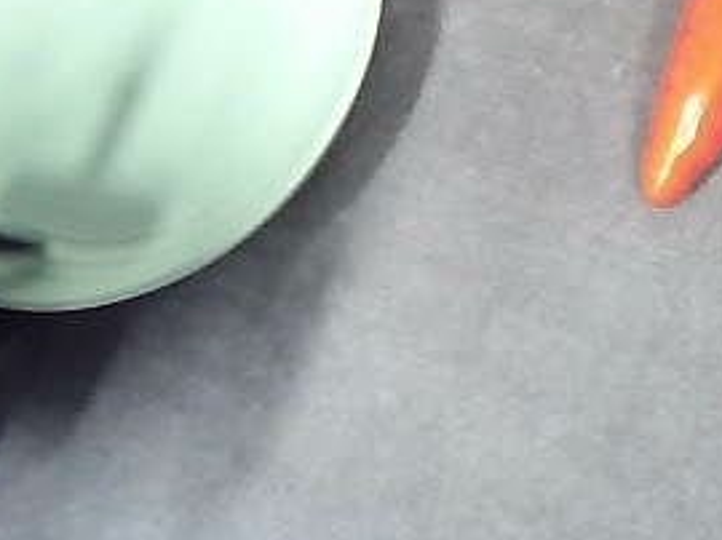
Let me know the depth of the surface at (645, 367). Around 13.1 inches.
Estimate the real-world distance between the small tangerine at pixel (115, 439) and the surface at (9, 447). I don't see any small tangerine in this image.
